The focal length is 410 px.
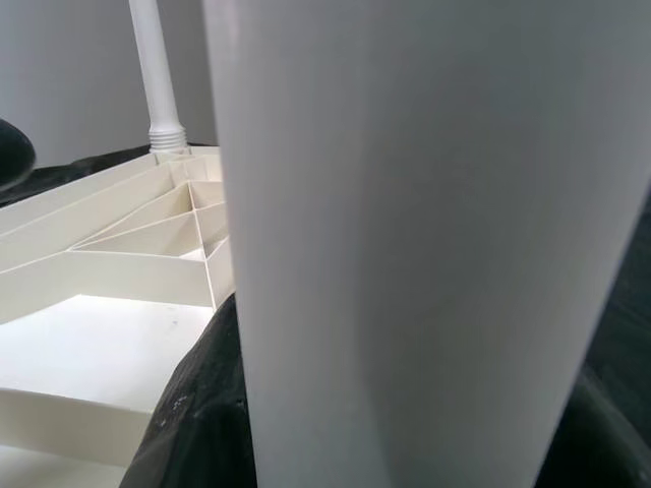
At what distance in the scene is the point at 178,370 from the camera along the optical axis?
0.07m

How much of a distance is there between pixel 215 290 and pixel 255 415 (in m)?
0.21

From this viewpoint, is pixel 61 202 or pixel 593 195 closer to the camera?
pixel 593 195

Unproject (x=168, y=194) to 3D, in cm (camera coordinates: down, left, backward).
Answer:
(-4.8, 16.9, -43.6)

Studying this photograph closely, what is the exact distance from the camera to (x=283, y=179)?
0.166 feet

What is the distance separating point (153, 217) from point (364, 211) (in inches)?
15.18

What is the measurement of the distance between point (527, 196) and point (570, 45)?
1.6cm

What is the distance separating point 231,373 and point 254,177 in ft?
0.10

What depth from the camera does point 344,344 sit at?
0.06 meters

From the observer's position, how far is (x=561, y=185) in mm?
46

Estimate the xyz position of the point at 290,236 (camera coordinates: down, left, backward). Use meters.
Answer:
(0.000, 0.005, -0.053)

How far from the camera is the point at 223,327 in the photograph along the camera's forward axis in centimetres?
7.0

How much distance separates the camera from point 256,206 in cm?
5.4

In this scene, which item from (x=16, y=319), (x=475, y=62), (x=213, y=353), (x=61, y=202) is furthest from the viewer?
(x=61, y=202)

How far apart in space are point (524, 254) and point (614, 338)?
1.19 inches

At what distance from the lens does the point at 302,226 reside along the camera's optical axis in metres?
0.05

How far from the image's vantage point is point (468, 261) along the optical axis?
0.05 metres

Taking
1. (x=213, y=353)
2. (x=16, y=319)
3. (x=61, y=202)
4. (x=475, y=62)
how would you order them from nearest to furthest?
(x=475, y=62) < (x=213, y=353) < (x=16, y=319) < (x=61, y=202)

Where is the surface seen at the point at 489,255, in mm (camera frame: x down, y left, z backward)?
(2, -20, -50)

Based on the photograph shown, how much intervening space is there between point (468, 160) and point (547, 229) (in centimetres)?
1.3

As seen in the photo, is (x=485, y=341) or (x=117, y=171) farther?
(x=117, y=171)

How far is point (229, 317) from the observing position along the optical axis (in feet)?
0.23

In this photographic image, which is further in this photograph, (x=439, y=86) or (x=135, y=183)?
(x=135, y=183)
